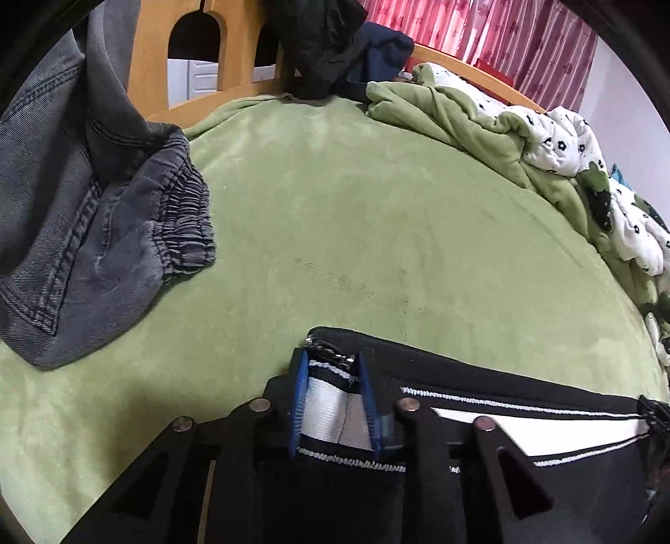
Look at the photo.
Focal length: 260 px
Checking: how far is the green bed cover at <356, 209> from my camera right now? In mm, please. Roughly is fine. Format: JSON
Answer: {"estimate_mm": 242}
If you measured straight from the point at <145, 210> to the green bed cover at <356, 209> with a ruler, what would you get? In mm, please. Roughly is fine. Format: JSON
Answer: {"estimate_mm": 193}
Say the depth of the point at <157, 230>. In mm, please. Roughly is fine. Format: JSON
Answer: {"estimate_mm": 149}
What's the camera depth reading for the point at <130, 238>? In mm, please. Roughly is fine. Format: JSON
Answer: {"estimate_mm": 142}
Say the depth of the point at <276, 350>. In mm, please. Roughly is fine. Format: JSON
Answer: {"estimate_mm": 142}
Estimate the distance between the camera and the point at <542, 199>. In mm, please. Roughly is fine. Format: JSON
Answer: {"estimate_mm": 452}
